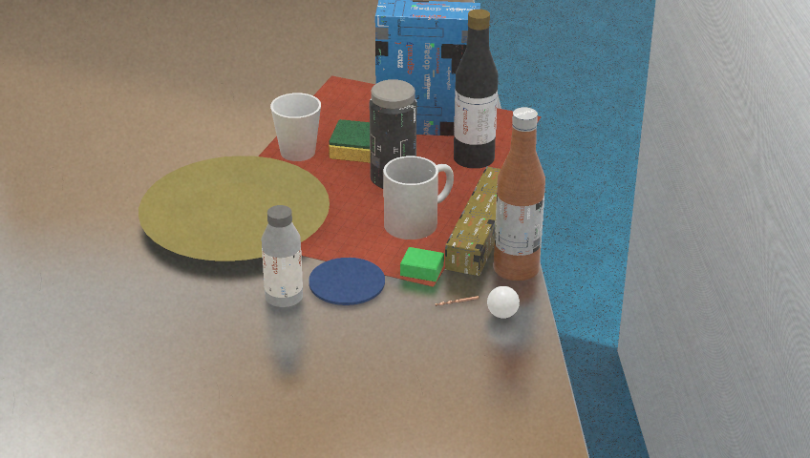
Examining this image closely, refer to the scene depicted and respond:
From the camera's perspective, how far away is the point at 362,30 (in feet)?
8.135

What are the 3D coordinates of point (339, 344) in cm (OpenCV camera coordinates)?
(-7.9, 14.1, 178.6)

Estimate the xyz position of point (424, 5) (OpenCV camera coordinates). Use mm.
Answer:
(28, -322, 2117)

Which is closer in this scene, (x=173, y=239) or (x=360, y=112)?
(x=173, y=239)

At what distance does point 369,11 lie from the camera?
2.536 metres

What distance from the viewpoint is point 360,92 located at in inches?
90.61

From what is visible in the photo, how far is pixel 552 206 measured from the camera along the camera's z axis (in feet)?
12.095

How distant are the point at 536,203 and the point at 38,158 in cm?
76.2

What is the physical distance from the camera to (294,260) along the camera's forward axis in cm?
181.5

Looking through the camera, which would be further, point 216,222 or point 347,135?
point 347,135

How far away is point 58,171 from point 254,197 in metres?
0.296

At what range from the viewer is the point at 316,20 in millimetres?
2509

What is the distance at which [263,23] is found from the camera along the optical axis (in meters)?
2.499

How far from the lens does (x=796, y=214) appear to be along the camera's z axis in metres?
1.988

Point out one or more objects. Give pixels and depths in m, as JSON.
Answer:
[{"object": "bottle", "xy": [476, 97], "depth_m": 2.051}]

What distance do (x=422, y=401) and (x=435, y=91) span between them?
0.603 metres

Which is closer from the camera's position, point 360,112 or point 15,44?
point 360,112

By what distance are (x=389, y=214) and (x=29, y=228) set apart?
48.8 centimetres
